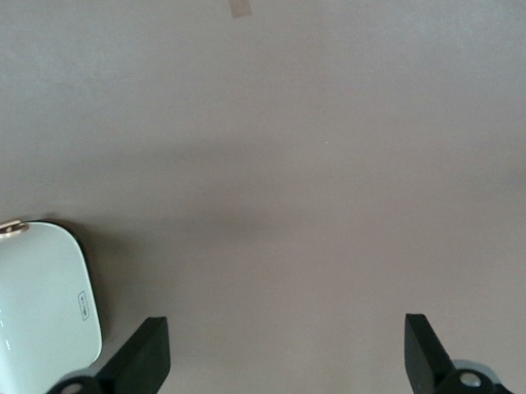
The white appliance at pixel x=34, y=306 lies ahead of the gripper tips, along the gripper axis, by 0.282 meters.
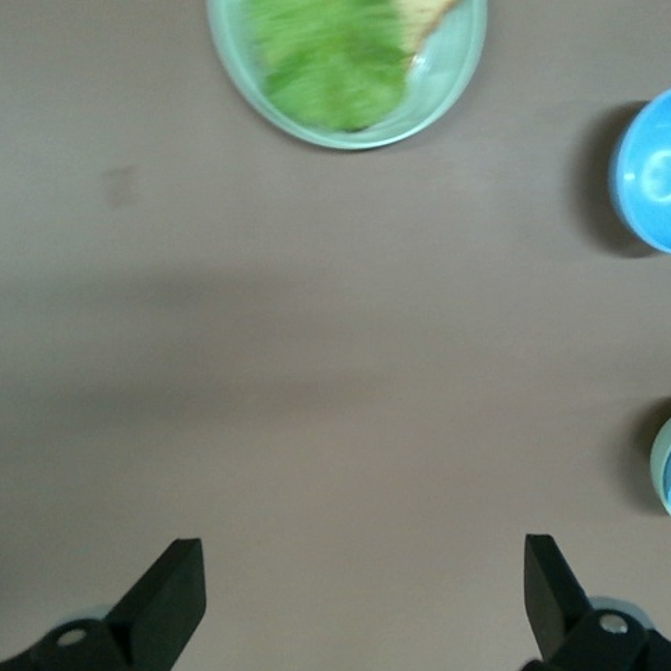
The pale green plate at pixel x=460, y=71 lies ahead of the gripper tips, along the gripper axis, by 0.286 meters.
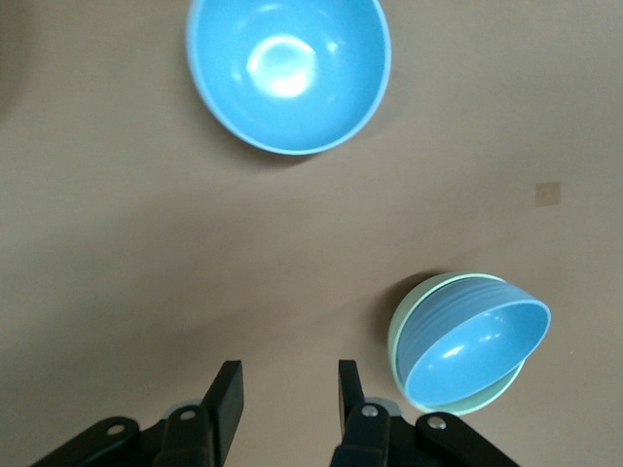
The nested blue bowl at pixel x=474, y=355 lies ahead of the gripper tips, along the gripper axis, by 0.183 meters.
